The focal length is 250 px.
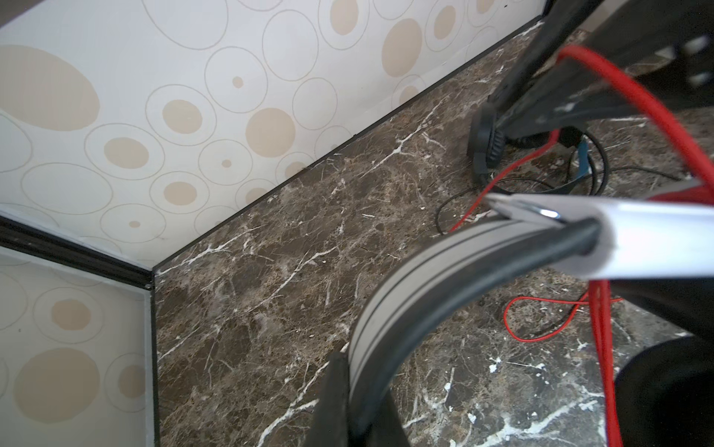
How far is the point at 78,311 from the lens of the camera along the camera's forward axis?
45.9cm

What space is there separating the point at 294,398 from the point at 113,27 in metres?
0.542

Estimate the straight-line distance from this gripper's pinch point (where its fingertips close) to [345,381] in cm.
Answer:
1.8

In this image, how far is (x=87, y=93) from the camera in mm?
361

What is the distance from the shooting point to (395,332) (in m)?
0.061

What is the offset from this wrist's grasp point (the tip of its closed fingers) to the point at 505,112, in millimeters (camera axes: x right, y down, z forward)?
(83, -107, 42)

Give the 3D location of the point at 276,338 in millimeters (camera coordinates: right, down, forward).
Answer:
(-133, 184, 427)

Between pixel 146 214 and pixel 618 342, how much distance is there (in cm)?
80.3

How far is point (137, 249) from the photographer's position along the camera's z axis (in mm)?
559

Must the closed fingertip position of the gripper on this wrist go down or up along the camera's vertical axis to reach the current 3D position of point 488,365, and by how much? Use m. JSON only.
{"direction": "down", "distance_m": 0.127}

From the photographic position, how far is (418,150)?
530 millimetres

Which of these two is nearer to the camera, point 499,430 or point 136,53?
point 499,430

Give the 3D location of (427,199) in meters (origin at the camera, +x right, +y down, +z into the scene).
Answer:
(0.138, -0.042, 0.471)

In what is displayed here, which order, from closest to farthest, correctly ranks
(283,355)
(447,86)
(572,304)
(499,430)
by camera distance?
(499,430)
(572,304)
(283,355)
(447,86)

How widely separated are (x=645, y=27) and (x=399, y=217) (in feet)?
1.290

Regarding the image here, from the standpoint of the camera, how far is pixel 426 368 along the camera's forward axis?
0.351m

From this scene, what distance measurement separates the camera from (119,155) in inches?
16.94

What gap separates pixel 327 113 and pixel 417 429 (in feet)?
1.824

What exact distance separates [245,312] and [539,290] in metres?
0.481

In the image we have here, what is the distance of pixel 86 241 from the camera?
1.633 feet

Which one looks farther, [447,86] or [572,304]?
[447,86]

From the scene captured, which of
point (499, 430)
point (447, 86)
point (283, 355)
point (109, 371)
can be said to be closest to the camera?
point (499, 430)

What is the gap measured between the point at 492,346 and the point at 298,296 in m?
0.312

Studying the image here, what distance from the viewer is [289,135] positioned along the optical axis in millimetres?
558

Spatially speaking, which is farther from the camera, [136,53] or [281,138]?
[281,138]

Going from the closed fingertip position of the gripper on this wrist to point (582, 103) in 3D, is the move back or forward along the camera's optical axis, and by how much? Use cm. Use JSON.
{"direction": "forward", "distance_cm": 2.2}

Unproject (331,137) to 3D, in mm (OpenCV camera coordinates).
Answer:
(-55, -195, 609)
